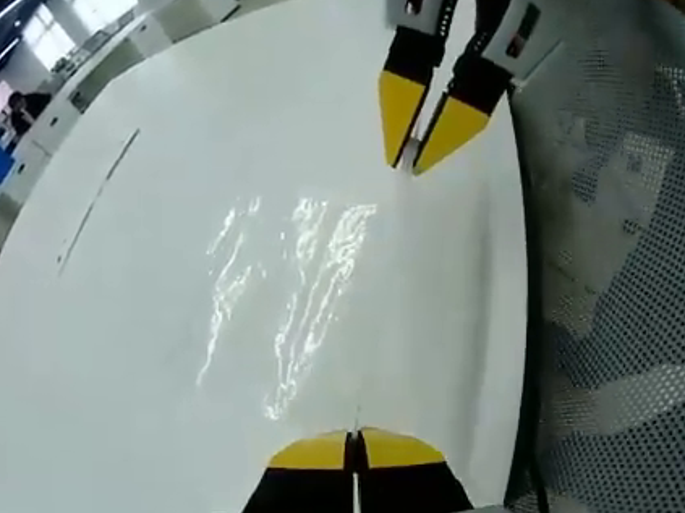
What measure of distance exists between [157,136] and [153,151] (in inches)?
1.69

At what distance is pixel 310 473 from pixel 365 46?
19.83 inches

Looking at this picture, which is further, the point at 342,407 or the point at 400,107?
the point at 342,407

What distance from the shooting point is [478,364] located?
19.2 centimetres

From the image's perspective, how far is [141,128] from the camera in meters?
0.551

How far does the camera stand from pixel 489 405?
177mm

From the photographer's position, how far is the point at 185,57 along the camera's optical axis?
71.4 centimetres

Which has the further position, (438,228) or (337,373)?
(438,228)

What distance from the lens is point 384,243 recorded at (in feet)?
0.838

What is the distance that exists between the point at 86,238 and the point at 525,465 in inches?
23.72

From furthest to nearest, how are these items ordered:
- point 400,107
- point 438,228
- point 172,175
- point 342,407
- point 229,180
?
point 172,175
point 229,180
point 438,228
point 342,407
point 400,107

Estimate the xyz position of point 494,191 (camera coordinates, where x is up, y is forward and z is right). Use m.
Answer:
(0.052, 0.247, 0.119)

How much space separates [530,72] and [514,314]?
147mm

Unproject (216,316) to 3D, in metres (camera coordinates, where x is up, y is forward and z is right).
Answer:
(-0.049, 0.271, -0.106)

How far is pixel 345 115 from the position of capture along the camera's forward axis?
34.8 centimetres

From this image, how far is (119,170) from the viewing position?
49.4cm

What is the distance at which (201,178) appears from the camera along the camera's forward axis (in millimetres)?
378

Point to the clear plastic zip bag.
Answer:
(290,293)
